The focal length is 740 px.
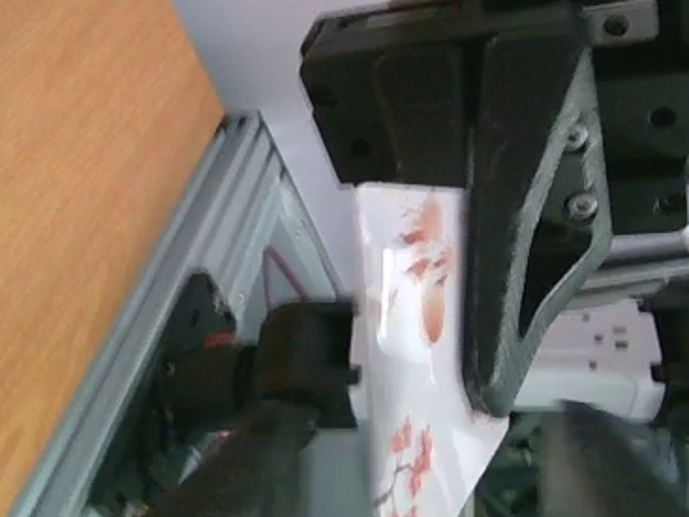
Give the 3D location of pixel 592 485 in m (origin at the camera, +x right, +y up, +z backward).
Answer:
(0.026, -0.024, -0.078)

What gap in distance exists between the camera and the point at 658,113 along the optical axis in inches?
7.16

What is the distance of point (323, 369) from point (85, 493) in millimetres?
156

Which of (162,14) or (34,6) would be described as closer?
(34,6)

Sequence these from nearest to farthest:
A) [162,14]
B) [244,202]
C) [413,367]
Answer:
[413,367]
[162,14]
[244,202]

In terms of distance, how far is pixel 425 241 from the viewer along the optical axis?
0.440 ft

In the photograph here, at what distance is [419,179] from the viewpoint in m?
0.16

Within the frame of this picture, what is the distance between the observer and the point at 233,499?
0.08 m

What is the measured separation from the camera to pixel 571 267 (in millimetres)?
168

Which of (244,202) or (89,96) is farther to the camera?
(244,202)

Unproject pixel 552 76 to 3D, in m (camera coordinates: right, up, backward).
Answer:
(0.044, 0.039, -0.150)

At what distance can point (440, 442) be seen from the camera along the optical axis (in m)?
0.12

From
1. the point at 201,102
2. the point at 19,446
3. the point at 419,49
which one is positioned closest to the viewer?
the point at 419,49

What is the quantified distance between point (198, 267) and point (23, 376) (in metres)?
0.19

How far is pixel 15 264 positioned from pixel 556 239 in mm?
351

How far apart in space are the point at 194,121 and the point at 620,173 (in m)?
0.51

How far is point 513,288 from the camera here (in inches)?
5.37

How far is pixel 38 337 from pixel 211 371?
11.8 centimetres

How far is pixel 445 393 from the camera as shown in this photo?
0.413 ft

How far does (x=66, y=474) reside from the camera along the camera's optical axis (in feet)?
1.50

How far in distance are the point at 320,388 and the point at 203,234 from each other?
211mm

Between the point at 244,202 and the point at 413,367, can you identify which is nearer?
the point at 413,367

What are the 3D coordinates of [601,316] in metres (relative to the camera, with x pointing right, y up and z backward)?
(0.163, -0.037, -0.457)
